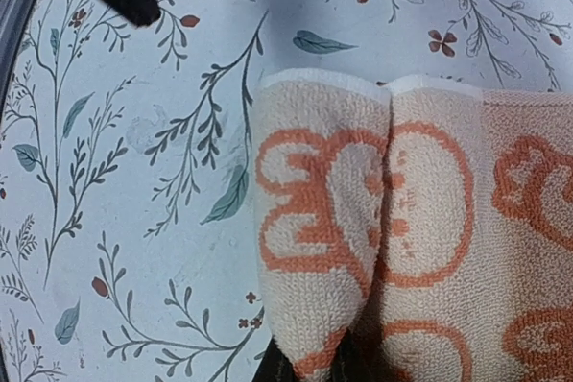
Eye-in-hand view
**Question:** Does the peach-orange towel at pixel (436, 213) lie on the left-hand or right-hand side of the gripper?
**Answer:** right

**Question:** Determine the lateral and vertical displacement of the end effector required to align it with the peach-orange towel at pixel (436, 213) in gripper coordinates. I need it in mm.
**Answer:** 35 mm right; 39 mm up

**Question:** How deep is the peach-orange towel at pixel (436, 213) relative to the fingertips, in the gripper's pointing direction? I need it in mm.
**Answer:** roughly 13 mm

